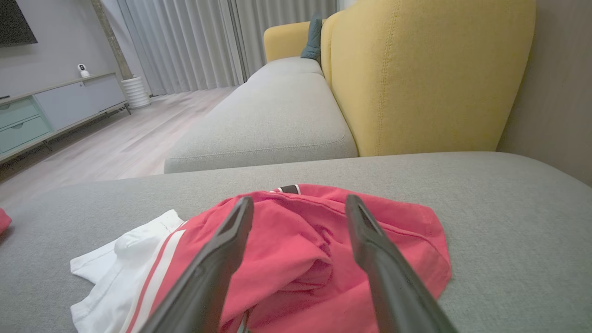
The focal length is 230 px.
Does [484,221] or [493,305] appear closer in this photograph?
[493,305]

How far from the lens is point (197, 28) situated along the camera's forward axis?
317.3cm

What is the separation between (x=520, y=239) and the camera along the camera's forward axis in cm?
23.0

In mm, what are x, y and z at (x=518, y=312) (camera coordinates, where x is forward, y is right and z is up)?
(175, 181, -103)

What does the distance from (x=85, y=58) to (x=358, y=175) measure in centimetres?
362.7

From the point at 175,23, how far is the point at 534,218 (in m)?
4.22

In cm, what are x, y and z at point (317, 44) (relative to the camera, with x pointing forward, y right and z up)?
(209.0, 19.6, 130.1)

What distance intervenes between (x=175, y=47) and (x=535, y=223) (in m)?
4.25

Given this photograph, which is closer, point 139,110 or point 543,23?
point 543,23

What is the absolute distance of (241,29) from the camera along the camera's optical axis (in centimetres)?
319.0

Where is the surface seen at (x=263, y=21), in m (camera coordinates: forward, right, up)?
(3.132, -0.459, 2.284)

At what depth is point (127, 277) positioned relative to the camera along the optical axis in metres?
0.20

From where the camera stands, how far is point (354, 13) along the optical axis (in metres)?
0.68

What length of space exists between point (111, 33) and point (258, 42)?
183.8cm

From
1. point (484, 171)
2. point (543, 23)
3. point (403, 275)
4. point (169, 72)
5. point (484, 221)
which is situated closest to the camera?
point (403, 275)

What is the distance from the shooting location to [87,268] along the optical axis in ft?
0.85

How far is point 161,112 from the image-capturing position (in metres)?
2.67

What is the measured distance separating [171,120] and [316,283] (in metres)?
2.54

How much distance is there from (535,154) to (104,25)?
401.8 centimetres

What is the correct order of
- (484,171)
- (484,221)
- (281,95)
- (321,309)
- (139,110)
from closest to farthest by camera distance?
1. (321,309)
2. (484,221)
3. (484,171)
4. (281,95)
5. (139,110)

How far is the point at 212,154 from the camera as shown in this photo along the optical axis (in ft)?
2.04

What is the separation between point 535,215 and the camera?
25.5cm

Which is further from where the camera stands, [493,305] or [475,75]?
[475,75]
